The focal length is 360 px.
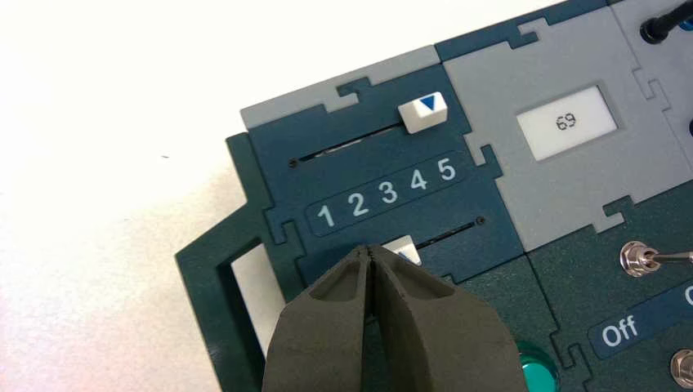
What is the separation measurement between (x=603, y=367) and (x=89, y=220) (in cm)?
30.1

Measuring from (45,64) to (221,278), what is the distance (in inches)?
8.64

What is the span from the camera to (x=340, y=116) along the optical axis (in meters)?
0.164

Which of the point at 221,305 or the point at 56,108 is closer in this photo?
the point at 221,305

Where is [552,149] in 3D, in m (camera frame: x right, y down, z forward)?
(0.101, -0.024, 0.172)

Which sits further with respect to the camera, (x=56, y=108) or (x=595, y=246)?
(x=56, y=108)

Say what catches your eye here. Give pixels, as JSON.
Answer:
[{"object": "bottom slider", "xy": [404, 249]}]

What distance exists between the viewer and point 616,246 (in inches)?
6.58

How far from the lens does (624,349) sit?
6.33 inches

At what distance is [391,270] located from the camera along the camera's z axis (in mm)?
109

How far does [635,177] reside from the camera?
6.81 inches

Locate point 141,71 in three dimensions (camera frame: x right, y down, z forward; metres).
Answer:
(-0.143, -0.090, 0.247)

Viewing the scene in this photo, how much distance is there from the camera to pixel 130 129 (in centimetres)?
24.1

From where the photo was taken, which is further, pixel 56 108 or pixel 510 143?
pixel 56 108

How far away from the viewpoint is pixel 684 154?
0.582 feet

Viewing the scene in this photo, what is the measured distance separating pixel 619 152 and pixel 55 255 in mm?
333

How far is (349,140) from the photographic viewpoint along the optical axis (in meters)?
0.163

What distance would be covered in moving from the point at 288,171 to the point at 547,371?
140 mm
